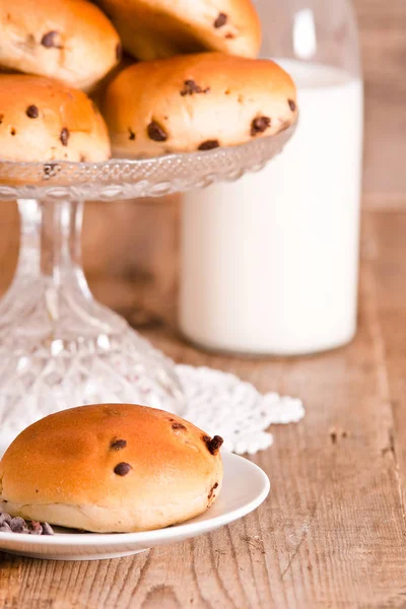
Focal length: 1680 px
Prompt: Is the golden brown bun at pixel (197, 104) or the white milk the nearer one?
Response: the golden brown bun

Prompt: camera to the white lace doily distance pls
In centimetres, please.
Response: 88.1 cm

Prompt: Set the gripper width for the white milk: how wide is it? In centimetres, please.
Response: 10.7 cm

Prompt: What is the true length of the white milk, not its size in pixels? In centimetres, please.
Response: 17.3 cm

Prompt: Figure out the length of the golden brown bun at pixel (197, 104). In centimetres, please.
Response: 8.7 cm

